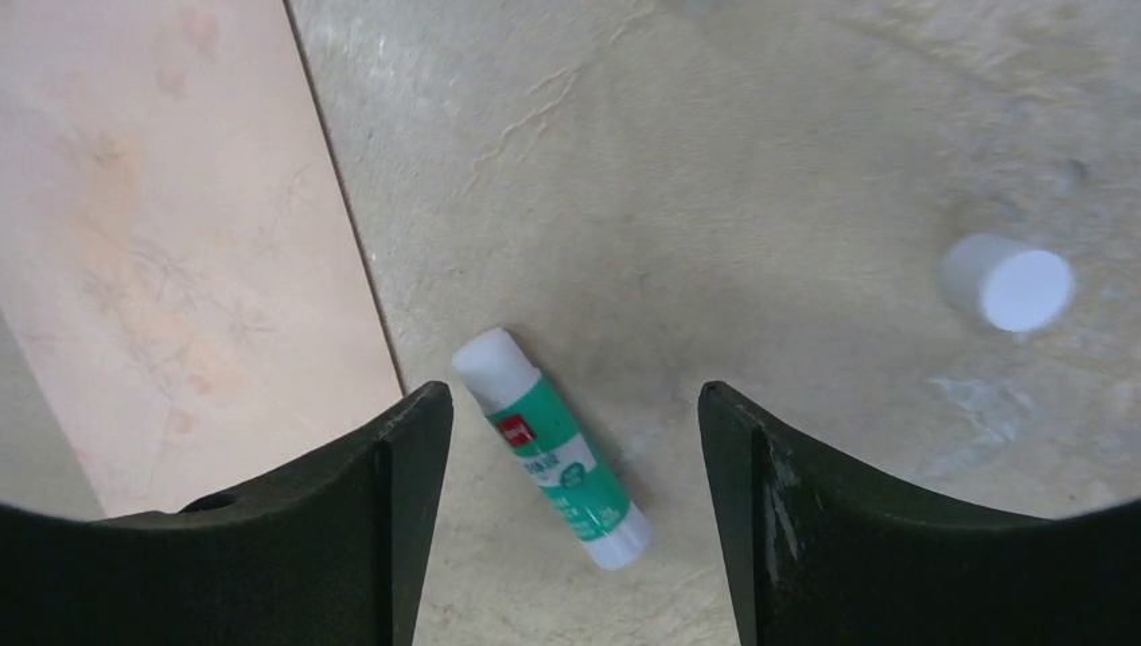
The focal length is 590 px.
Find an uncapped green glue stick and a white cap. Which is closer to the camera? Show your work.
Uncapped green glue stick: pixel (552, 451), depth ~ 15.7 cm
White cap: pixel (1009, 283), depth ~ 13.2 cm
Compare the depths: 13.2 < 15.7
Closer: white cap
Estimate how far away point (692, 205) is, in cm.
15.1
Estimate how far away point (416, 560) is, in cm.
11.6
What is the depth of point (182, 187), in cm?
15.8
